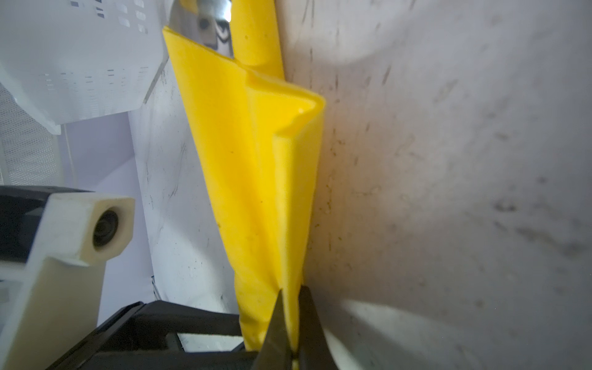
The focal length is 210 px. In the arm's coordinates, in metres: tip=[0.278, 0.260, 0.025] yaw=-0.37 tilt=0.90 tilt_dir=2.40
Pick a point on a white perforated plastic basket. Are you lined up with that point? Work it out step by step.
White perforated plastic basket: at (83, 51)
Spot straight below the gripper: (304, 288)
Gap right in the image ≈ -0.179 m
Gap up in the image ≈ 0.129 m
Image right, in the arm's axes = (cos(yaw), sin(yaw)) = (cos(-0.37), sin(-0.37)) = (0.932, -0.362)
Image up, in the arm's axes = (-sin(yaw), cos(yaw)) = (0.362, 0.932)
Move = gap right × image right + gap up × image up = -0.179 × (0.932, -0.362) + 0.129 × (0.362, 0.932) = (-0.120, 0.185) m
New position = tip + move = (0.278, 0.260) + (-0.120, 0.185) = (0.158, 0.445) m
Distance to move = √((-0.120)² + 0.185²) = 0.221 m
Lined up (within 0.02 m)? 0.221 ≥ 0.02, so no
